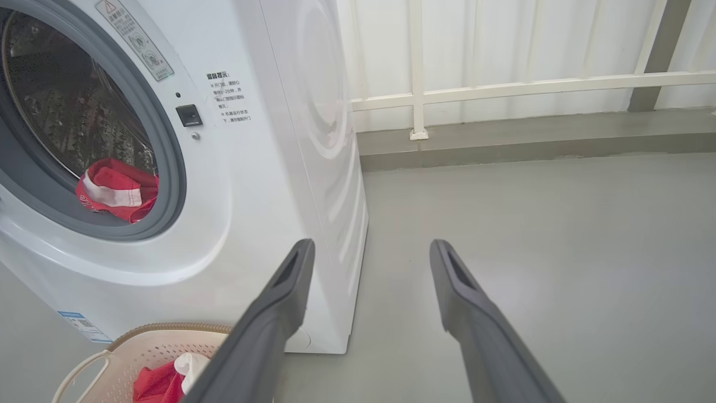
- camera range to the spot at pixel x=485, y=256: 72.8 centimetres.
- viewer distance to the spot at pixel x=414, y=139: 124.7 centimetres.
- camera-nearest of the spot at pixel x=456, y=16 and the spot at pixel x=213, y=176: The spot at pixel x=213, y=176.
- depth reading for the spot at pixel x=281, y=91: 33.0 centimetres.
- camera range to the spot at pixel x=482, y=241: 77.7 centimetres.
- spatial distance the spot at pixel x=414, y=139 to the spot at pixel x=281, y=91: 98.0 centimetres.
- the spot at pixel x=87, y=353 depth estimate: 64.6 centimetres.
